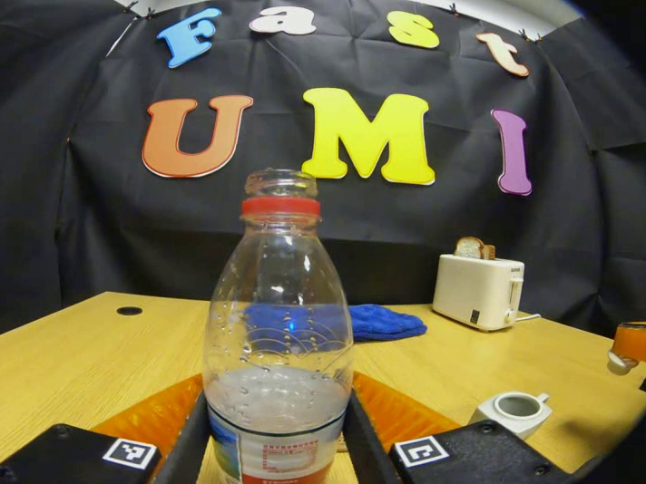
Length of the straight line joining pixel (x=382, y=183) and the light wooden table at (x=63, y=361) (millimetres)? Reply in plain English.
Roughly 708 mm in a straight line.
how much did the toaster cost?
Can't tell the toaster's price from a photo.
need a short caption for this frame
Gripper holding a clear plastic bottle over a table
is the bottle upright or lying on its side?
The bottle is upright.
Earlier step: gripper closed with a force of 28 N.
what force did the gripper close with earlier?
It closed with 28 N.
